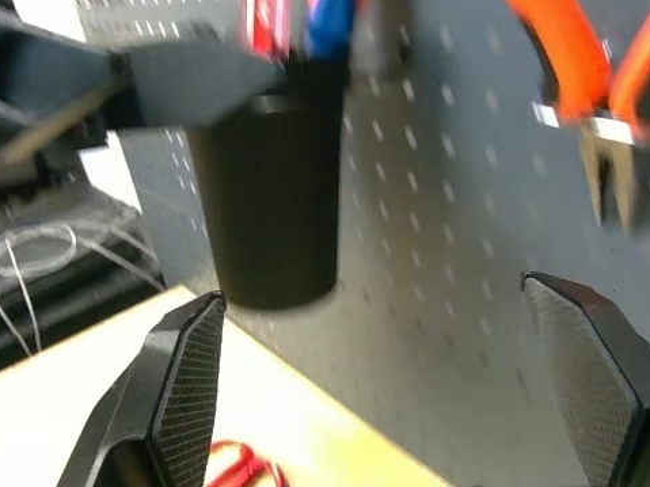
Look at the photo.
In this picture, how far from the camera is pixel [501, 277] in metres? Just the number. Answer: 0.245
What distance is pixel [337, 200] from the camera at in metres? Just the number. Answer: 0.246
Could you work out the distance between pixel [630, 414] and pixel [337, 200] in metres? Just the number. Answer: 0.182
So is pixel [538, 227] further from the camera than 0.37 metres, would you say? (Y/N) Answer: N
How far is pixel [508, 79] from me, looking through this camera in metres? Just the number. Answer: 0.210
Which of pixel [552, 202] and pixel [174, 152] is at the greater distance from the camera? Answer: pixel [174, 152]
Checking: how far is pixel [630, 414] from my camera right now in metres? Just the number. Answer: 0.074
